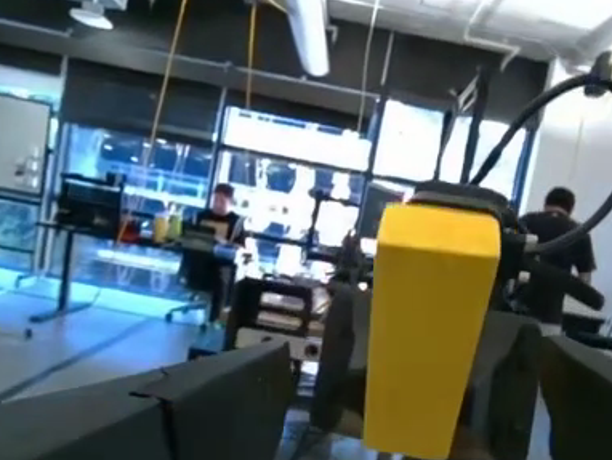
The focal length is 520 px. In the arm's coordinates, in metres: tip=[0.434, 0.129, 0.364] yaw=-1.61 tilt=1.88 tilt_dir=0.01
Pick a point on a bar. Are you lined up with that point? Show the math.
Bar: pixel (428, 322)
Spot straight below the gripper: (413, 361)
Error right in the image ≈ 0.003 m
Error up in the image ≈ 0.005 m
Image right, in the arm's axes = (cos(yaw), sin(yaw)) = (cos(-1.61), sin(-1.61)) = (-0.039, -0.999)
Image up, in the arm's axes = (-sin(yaw), cos(yaw)) = (0.999, -0.039)
Move = error right * image right + error up * image up = 0.003 * (-0.039, -0.999) + 0.005 * (0.999, -0.039) = (0.005, -0.003) m
Target = tip + move = (0.434, 0.129) + (0.005, -0.003) = (0.439, 0.126) m
Length of the move = sqrt(0.005^2 + (-0.003)^2) = 0.006 m
Lined up (within 0.02 m)? 0.006 < 0.02, so yes
